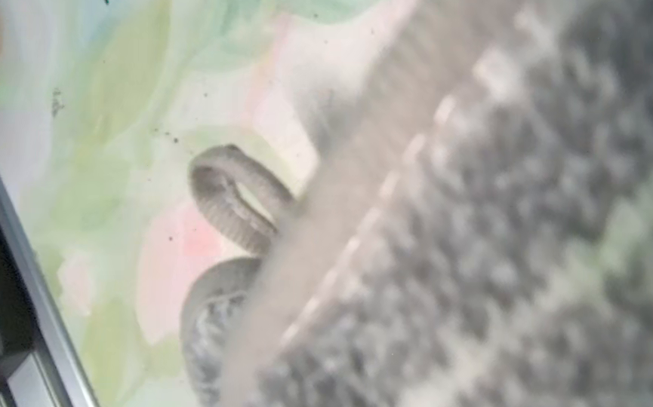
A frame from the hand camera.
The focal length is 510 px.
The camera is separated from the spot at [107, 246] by 17.6 centimetres.
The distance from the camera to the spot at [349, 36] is 11.8 centimetres.
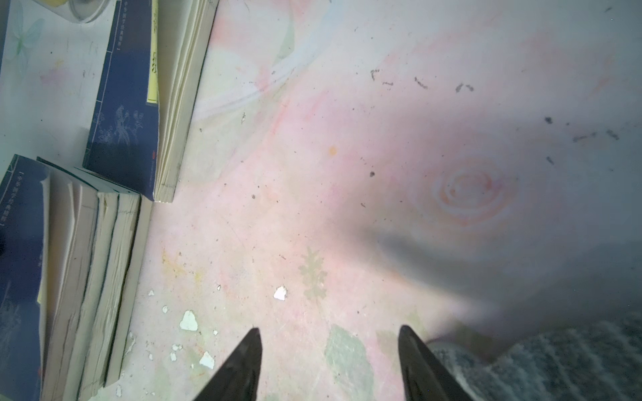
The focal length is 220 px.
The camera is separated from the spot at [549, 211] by 11.7 centimetres.
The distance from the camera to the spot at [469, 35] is 13.4 centimetres.
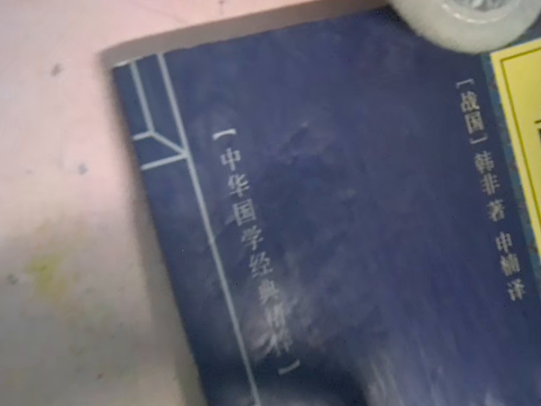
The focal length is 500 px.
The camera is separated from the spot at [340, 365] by 10.2 centimetres.
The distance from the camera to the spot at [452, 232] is 10.5 centimetres.
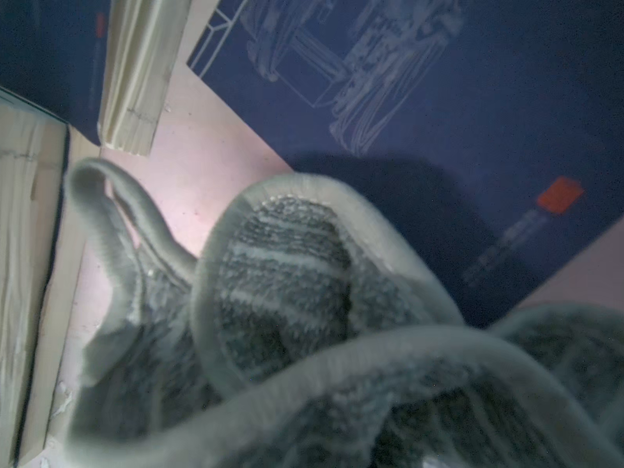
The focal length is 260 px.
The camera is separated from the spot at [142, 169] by 11.5 centimetres.
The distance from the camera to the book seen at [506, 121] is 6.6 centimetres.
